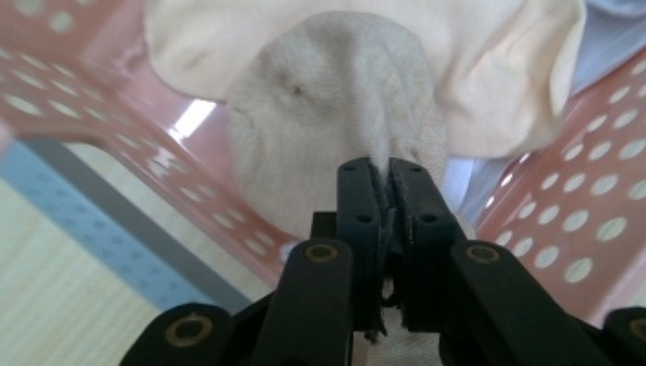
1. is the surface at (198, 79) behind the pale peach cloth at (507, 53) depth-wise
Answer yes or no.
Yes
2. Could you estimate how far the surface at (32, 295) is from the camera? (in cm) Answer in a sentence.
In this image, the depth of the surface at (32, 295) is roughly 19.4 centimeters.
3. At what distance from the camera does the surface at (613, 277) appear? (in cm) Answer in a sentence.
Along the camera's viewing axis, the surface at (613, 277) is 9.9 centimeters out.
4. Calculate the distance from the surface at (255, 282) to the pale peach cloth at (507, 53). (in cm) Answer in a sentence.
The real-world distance between the surface at (255, 282) and the pale peach cloth at (507, 53) is approximately 14.9 centimeters.
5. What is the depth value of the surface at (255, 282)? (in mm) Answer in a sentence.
The surface at (255, 282) appears at a camera distance of 188 millimeters.
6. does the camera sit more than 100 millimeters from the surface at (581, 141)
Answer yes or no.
Yes
